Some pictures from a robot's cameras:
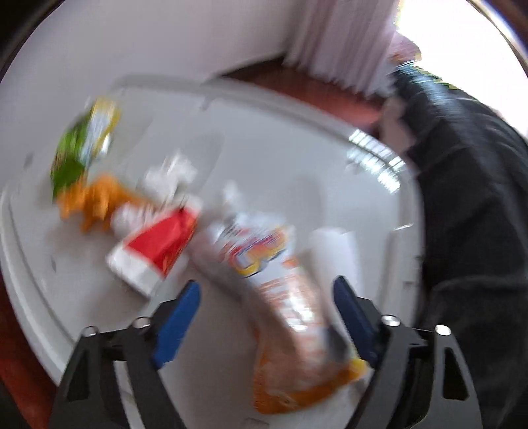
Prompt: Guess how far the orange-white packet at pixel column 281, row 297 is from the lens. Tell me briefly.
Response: 10.3 centimetres.

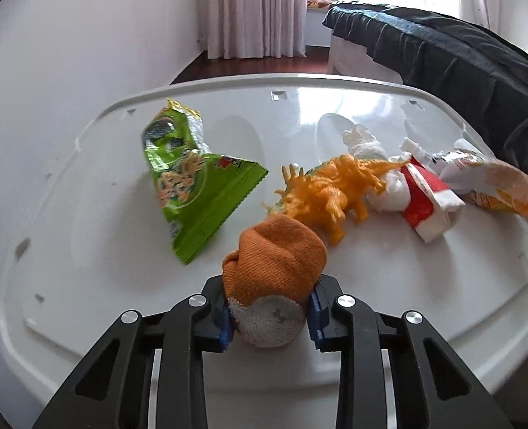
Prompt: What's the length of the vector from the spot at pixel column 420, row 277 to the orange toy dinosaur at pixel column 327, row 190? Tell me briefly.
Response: That's roughly 8.9 centimetres.

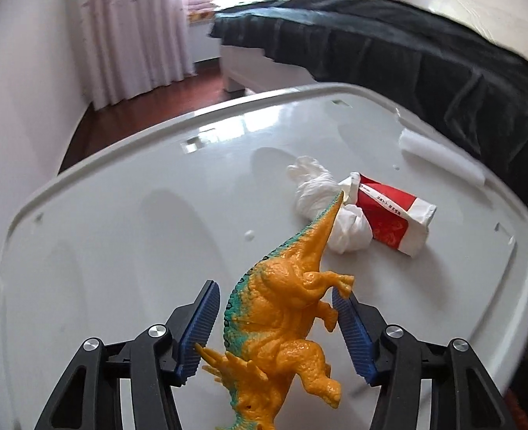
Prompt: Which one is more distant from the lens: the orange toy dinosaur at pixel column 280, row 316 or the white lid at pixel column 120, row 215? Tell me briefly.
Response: The white lid, I'd say.

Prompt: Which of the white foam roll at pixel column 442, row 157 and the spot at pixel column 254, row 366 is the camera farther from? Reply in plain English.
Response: Looks like the white foam roll at pixel column 442, row 157.

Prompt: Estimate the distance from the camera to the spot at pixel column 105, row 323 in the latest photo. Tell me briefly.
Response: Its depth is about 12.9 centimetres.

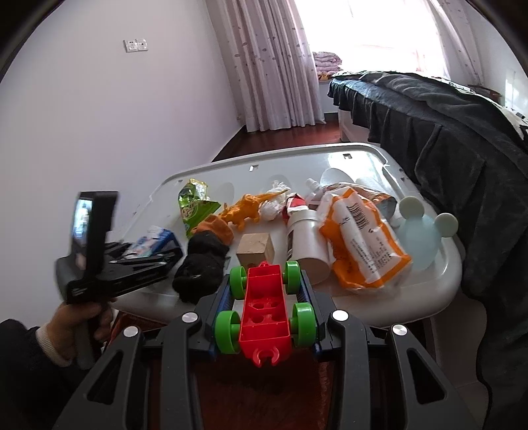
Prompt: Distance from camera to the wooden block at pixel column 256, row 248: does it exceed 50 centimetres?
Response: No.

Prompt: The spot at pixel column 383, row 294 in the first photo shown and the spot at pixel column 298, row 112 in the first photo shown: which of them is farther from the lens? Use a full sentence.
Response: The more distant is the spot at pixel column 298, row 112 in the first photo shown.

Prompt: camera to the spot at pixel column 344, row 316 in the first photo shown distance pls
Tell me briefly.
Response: It's 9.2 centimetres away.

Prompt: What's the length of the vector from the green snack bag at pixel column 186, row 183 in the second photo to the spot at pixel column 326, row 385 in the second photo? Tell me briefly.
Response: About 14.1 centimetres apart.

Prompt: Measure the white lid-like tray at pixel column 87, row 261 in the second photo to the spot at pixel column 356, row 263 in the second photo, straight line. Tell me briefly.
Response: approx 19.8 centimetres

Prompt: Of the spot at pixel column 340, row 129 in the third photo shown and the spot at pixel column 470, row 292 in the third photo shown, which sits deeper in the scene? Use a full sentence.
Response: That would be the spot at pixel column 340, row 129 in the third photo shown.

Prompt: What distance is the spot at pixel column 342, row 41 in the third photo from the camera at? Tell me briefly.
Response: Depth: 40.4 centimetres.

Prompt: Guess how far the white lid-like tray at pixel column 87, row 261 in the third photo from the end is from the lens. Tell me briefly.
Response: That's 13.6 centimetres.

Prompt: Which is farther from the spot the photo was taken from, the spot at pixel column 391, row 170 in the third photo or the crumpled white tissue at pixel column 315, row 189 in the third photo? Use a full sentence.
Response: It would be the spot at pixel column 391, row 170 in the third photo.

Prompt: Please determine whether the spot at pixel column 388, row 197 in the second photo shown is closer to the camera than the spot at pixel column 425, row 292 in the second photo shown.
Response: No.

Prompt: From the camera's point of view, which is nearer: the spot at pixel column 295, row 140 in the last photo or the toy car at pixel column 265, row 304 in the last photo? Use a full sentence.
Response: The toy car at pixel column 265, row 304 in the last photo is closer.

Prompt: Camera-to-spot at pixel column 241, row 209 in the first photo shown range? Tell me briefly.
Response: Somewhere near 17.9 centimetres.

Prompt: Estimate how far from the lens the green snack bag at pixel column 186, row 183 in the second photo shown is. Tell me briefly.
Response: Somewhere near 13.5 centimetres.

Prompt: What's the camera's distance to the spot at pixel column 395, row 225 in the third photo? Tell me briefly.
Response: It's roughly 15.5 centimetres from the lens.

